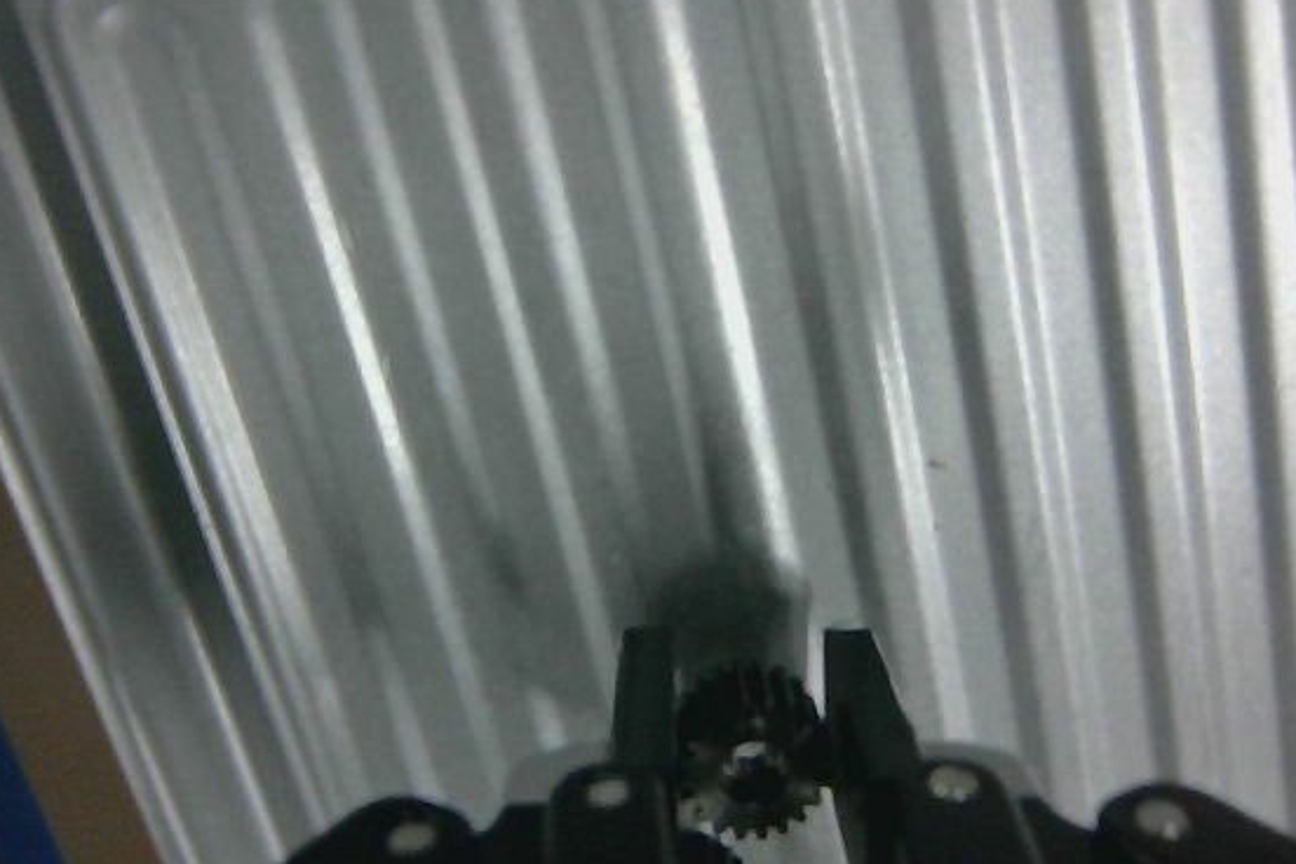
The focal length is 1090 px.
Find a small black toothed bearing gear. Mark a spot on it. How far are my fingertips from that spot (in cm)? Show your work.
Where the fingertips would meet: at (747, 698), depth ≈ 16.0 cm
Small black toothed bearing gear: at (747, 721), depth ≈ 13.8 cm
Forward = object depth − fingertip depth = 13.8 − 16.0 = -2.2 cm
Right of the fingertips ≈ -0.2 cm
Down from the fingertips ≈ -0.5 cm
Distance = √(forward² + right² + down²) = √((-2.2)² + (-0.2)² + (-0.5)²) = 2.3 cm
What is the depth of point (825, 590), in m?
0.161
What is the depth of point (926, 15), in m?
0.142
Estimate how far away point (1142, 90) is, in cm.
14.7
